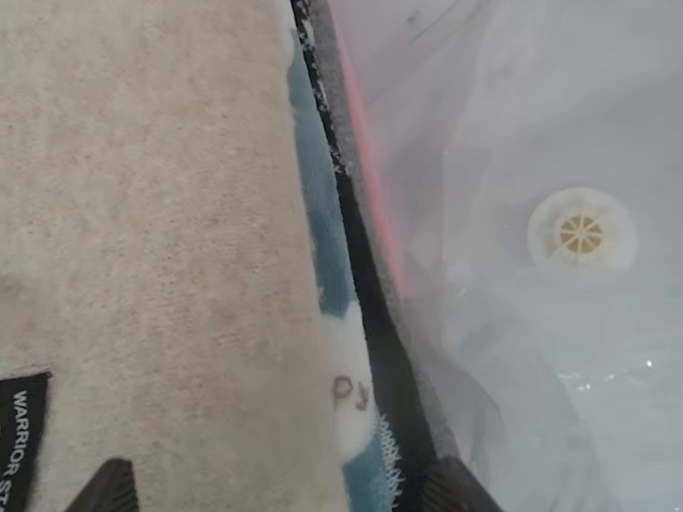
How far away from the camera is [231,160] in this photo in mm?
185

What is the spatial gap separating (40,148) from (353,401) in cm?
16.4

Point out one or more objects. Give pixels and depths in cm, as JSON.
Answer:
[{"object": "cream blanket", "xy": [95, 185], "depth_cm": 19.6}]

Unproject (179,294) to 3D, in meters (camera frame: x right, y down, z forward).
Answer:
(-0.055, 0.012, 0.174)

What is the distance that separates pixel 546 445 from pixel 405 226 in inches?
5.48

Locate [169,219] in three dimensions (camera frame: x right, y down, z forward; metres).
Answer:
(-0.062, -0.013, 0.182)

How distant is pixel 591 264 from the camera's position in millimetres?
309

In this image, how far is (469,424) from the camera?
1.039 ft

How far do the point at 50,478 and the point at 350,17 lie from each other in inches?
13.69

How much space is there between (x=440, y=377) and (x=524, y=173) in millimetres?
127

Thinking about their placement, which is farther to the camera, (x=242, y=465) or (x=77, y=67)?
(x=77, y=67)

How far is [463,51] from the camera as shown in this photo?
36.0 centimetres

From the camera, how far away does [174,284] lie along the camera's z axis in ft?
0.575

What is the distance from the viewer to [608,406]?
0.295 m

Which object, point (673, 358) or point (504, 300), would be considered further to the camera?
point (504, 300)

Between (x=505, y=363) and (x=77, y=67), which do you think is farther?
(x=505, y=363)

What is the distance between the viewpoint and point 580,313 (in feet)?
1.006

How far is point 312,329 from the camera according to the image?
0.604 feet
